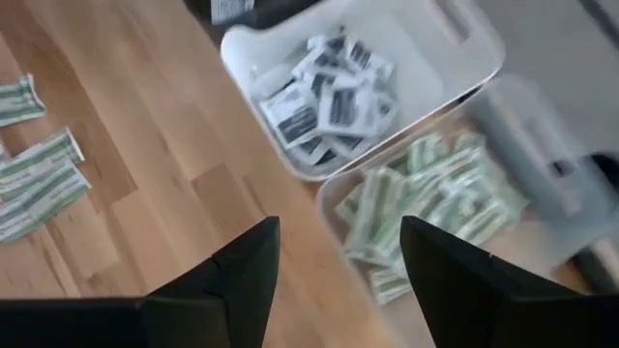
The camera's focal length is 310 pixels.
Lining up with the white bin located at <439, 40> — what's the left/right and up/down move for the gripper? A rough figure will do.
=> right: 106 millimetres, then up: 70 millimetres
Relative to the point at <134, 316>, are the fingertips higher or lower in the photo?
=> higher
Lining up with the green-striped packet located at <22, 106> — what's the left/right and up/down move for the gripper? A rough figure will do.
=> left: 295 millimetres, then up: 11 millimetres
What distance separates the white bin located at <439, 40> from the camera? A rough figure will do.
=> 293 millimetres
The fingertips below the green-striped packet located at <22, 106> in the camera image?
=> yes
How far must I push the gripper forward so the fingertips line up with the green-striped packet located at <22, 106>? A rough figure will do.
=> 207 millimetres
